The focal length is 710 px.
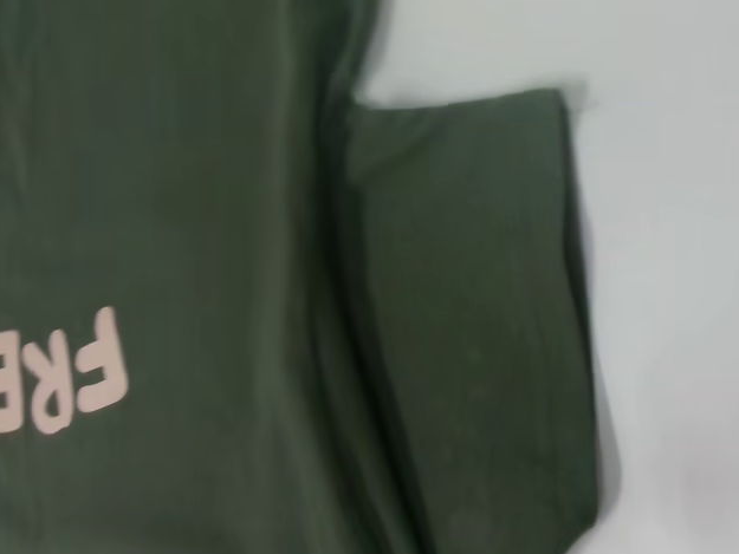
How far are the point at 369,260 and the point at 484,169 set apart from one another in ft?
0.184

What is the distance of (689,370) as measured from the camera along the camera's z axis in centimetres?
21.6

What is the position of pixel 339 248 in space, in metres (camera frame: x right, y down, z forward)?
(-0.012, -0.011, 0.284)

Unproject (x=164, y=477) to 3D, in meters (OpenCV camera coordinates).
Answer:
(-0.091, 0.089, 0.321)

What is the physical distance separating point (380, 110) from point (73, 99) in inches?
7.55

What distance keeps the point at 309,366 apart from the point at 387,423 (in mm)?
36

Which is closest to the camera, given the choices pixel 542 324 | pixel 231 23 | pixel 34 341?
pixel 542 324

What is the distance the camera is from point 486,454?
24.5 cm

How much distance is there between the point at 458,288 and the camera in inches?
10.10

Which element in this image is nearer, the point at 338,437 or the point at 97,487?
the point at 338,437

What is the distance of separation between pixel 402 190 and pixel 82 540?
22.9 cm

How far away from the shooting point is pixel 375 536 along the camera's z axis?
9.92 inches

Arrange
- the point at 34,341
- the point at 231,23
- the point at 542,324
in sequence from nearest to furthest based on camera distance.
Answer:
the point at 542,324, the point at 231,23, the point at 34,341

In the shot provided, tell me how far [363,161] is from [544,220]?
78 mm

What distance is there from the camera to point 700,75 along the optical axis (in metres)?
0.223

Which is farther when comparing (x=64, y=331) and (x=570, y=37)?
(x=64, y=331)

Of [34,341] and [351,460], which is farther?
[34,341]

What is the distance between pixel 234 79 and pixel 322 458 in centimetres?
17.3

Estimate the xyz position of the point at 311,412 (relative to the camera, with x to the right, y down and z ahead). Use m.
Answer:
(-0.021, 0.050, 0.261)

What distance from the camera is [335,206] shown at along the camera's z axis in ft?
0.940

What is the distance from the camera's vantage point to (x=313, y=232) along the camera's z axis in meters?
0.275

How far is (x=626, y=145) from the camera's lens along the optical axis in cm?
23.3

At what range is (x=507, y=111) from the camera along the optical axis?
252mm
